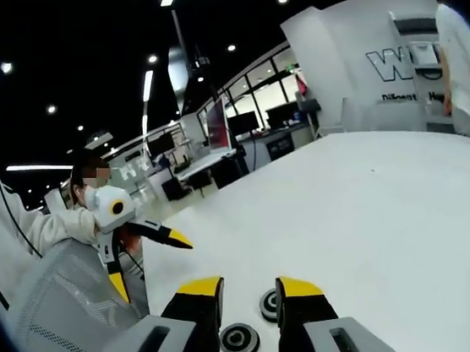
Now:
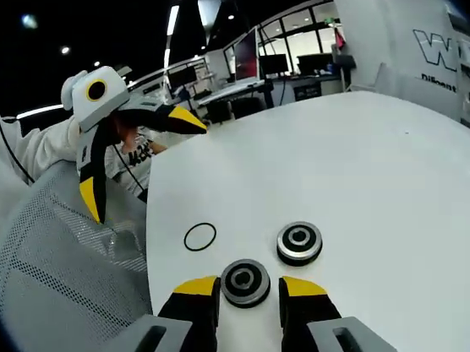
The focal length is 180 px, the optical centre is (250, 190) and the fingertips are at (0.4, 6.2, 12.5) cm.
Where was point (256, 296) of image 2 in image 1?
[248, 350]
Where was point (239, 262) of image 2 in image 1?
[232, 326]
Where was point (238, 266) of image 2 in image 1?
[232, 329]
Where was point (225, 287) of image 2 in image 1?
[222, 344]
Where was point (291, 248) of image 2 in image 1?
[272, 310]
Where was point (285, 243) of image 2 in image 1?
[266, 307]
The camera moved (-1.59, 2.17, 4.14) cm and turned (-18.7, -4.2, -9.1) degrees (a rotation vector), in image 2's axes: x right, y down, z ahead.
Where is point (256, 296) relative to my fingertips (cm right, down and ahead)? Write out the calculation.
Match in image 1: (248, 350)
Lens distortion: too large to triangulate
Depth ≈ 12.1 cm
Right of the camera ≈ 0.5 cm
Down from the camera ≈ 8.2 cm
From the fingertips = (right, down, depth) - fingertips = (0.5, 8.2, 12.1) - (0.4, 6.2, 12.5) = (0.1, 2.0, -0.4) cm
If I closed now, would that point be between the fingertips? no
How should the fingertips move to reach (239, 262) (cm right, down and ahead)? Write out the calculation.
Match in image 1: (232, 326)
Lens distortion: too large to triangulate
Depth ≈ 14.8 cm
Right of the camera ≈ -0.9 cm
Down from the camera ≈ 6.3 cm
From the fingertips = (right, down, depth) - fingertips = (-0.9, 6.3, 14.8) - (0.4, 6.2, 12.5) = (-1.3, 0.1, 2.3) cm
If I closed now, would that point be between the fingertips? no
